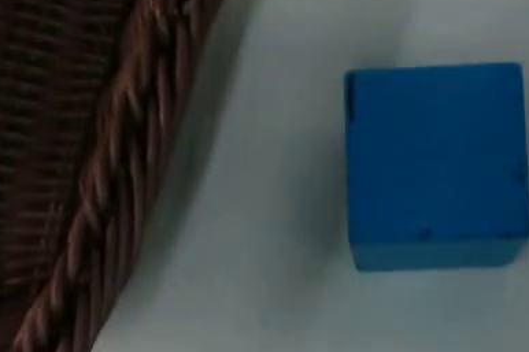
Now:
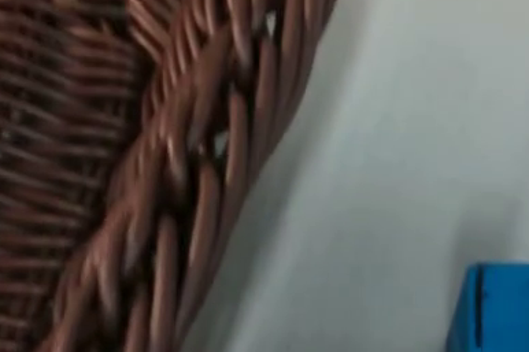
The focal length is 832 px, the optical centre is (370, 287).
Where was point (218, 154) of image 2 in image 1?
[185, 14]
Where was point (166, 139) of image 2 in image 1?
[154, 8]
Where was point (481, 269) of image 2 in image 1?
[352, 75]
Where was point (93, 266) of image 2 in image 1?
[123, 87]
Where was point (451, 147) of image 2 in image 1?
out of view
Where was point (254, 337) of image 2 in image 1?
[226, 138]
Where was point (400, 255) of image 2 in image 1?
[319, 75]
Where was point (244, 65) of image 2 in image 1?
out of view
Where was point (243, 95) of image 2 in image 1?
out of view
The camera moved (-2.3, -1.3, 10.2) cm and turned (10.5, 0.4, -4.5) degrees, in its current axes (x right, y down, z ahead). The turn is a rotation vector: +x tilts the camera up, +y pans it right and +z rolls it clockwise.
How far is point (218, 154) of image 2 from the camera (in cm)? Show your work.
Same point in image 1: (185, 14)
Lens distortion: small
Corrected for the turn = (185, 14) rotated by (-10.5, -0.4, 4.5) degrees = (202, 162)
Parallax in x = 202 - 218 = -16 px
Pixels from centre = 202 - 370 = -168 px
Depth = (focal length * move right - pixels from centre * move ahead) / parallax = (832 * (-2.3) - (-168) * 10.2) / (-16) = (-1913.6 - (-1713.6)) / (-16) = -200 / (-16) = 12.5 cm
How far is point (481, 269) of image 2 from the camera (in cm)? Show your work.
Same point in image 1: (352, 75)
Lens distortion: small
Corrected for the turn = (352, 75) rotated by (-10.5, -0.4, 4.5) degrees = (357, 231)
Parallax in x = 357 - 481 = -124 px
Pixels from centre = 357 - 370 = -13 px
Depth = (focal length * move right - pixels from centre * move ahead) / parallax = (832 * (-2.3) - (-13) * 10.2) / (-124) = (-1913.6 - (-132.6)) / (-124) = -1781 / (-124) = 14.4 cm
